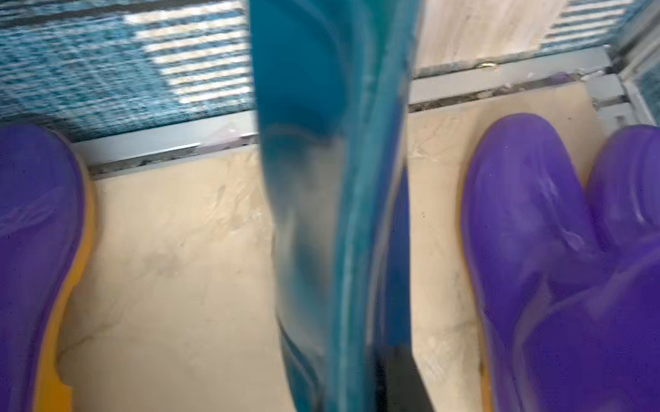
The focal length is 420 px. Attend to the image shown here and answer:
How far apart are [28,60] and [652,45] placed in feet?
1.606

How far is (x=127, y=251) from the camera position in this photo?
0.334 metres

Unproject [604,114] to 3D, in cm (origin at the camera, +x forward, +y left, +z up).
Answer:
(36.7, -25.8, 8.0)

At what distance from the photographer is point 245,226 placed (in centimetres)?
33.6

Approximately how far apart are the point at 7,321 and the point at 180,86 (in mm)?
172

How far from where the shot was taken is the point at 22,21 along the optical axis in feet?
0.831

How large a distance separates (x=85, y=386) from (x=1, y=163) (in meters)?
0.146

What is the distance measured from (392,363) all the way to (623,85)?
419 mm

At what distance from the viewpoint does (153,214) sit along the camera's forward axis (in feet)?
1.115

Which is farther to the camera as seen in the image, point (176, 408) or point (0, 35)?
point (176, 408)

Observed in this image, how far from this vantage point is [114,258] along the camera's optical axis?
1.093ft

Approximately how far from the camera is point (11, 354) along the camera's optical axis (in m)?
0.252

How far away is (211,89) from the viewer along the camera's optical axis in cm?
34.7

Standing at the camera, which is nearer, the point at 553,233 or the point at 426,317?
the point at 553,233

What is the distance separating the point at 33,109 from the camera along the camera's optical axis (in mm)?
331

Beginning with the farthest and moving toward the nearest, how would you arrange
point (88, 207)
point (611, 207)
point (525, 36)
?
point (525, 36) → point (88, 207) → point (611, 207)

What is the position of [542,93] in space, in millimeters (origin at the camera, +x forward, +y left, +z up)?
(356, -193, 94)

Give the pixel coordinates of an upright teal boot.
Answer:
[330, 89]
